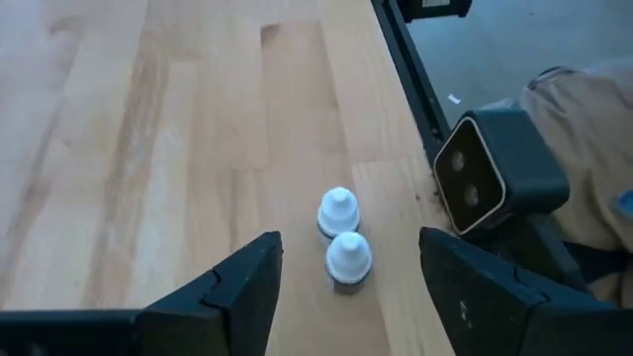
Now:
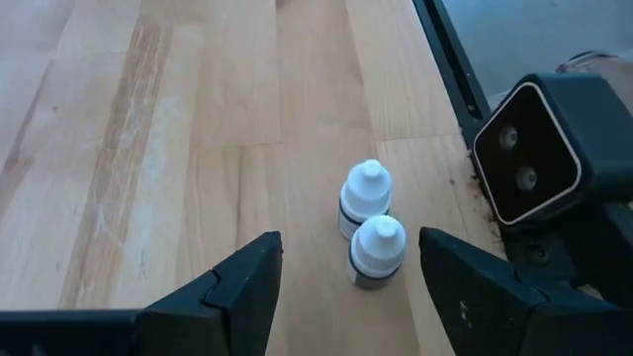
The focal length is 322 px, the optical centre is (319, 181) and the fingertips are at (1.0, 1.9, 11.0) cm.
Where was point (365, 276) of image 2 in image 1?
[339, 283]
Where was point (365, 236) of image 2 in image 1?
[334, 250]
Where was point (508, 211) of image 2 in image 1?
[461, 222]
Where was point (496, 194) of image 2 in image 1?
[451, 208]
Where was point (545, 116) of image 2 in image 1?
[480, 145]
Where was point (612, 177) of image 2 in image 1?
[529, 194]
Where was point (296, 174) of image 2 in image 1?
[281, 195]
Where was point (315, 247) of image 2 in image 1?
[300, 258]
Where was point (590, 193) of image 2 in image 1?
[514, 208]
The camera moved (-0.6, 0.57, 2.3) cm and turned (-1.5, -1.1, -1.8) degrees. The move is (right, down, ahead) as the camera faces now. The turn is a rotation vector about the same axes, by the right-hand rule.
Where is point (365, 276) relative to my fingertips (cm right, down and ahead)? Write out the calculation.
In image 1: (339, 283)
Lens distortion: small
Without the rotation = (339, 283) rotated by (1.5, 1.1, 1.8) degrees = (342, 275)
Disparity in x = 342 - 365 = -23 px
Pixels from centre = 342 - 319 = 23 px
Depth = (focal length * move right - pixels from centre * move ahead) / disparity = (322 * (-0.6) - 23 * 2.3) / (-23) = (-193.2 - 52.9) / (-23) = -246.1 / (-23) = 10.7 cm
Right of the camera = (x - centre x) * depth / focal length = (365 - 319) * 10.7 / 322 = 1.5 cm
Down from the camera = (y - centre y) * depth / focal length = (276 - 181) * 10.7 / 322 = 3.2 cm
Offset = (right, down, depth) - fingertips = (1.5, 3.2, 10.7) - (1.0, 1.9, 11.0) = (0.5, 1.3, -0.3) cm
Would the fingertips close on that exact spot? maybe
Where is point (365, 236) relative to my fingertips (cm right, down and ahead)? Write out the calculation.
In image 1: (334, 250)
Lens distortion: small
Without the rotation = (334, 250) rotated by (1.5, 1.1, 1.8) degrees = (338, 242)
Disparity in x = 338 - 365 = -27 px
Pixels from centre = 338 - 319 = 19 px
Depth = (focal length * move right - pixels from centre * move ahead) / disparity = (322 * (-0.6) - 19 * 2.3) / (-27) = (-193.2 - 43.7) / (-27) = -236.9 / (-27) = 8.8 cm
Right of the camera = (x - centre x) * depth / focal length = (365 - 319) * 8.8 / 322 = 1.3 cm
Down from the camera = (y - centre y) * depth / focal length = (236 - 181) * 8.8 / 322 = 1.5 cm
Offset = (right, down, depth) - fingertips = (1.3, 1.5, 8.8) - (1.0, 1.9, 11.0) = (0.3, -0.4, -2.2) cm
Would the fingertips close on that exact spot? maybe
